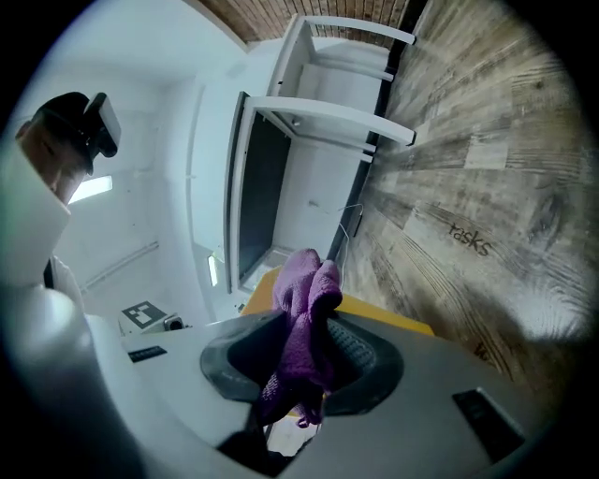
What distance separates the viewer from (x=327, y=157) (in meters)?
1.119

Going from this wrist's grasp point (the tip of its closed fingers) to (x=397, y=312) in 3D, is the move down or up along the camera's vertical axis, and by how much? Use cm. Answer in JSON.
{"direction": "down", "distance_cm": 11.8}

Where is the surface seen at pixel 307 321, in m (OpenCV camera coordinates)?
(0.003, 0.054, 0.088)

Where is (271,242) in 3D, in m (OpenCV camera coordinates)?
(-0.348, 0.015, 1.534)

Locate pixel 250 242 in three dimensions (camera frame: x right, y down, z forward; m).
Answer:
(-0.401, 0.010, 1.031)

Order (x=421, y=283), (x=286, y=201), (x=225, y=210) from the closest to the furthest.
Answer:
1. (x=421, y=283)
2. (x=225, y=210)
3. (x=286, y=201)

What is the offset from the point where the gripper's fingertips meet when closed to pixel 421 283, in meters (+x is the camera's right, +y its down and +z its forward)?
(0.257, 0.035, 0.136)

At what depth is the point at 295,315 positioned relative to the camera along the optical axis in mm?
92

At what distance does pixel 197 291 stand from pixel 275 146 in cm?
314.6

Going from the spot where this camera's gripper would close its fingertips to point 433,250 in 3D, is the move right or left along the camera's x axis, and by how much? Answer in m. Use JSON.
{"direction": "right", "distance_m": 0.279}

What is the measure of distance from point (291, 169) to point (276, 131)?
1.392ft

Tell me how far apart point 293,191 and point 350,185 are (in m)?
0.528

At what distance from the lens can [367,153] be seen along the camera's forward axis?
1.027 meters

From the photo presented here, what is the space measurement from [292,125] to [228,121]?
0.842 meters

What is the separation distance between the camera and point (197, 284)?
2.405 meters

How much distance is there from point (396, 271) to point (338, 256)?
0.991m

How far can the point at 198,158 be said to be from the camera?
4.461 ft

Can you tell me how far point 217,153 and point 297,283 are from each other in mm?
1838

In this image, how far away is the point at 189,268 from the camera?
7.419 feet

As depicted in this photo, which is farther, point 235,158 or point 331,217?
point 331,217

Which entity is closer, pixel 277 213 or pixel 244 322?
pixel 244 322

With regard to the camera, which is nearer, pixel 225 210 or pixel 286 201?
pixel 225 210

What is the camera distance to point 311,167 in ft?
3.883

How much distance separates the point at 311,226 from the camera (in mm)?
1414

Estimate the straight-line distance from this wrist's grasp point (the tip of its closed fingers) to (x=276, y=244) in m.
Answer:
1.498

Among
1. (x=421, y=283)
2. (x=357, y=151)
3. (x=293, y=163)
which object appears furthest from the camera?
(x=293, y=163)

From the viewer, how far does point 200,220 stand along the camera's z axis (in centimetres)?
172.8
